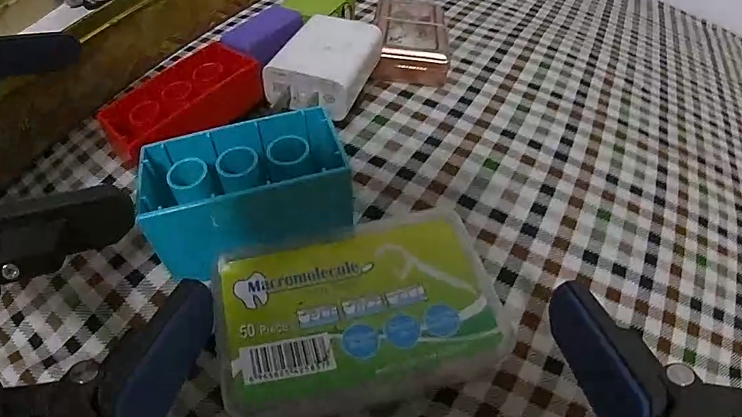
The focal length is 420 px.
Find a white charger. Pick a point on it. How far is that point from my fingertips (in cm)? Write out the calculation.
Where the fingertips would meet: at (383, 270), depth ≈ 12.9 cm
White charger: at (327, 61), depth ≈ 18.4 cm
Ahead = object depth − fingertip depth = 18.4 − 12.9 = 5.5 cm
Right of the fingertips ≈ -2.5 cm
Down from the fingertips ≈ -7.8 cm
Straight-line distance = √(ahead² + right² + down²) = √(5.5² + (-2.5)² + (-7.8)²) = 9.9 cm
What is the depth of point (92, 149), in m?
0.18
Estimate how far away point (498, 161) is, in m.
0.18
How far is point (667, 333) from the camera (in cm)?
12.4
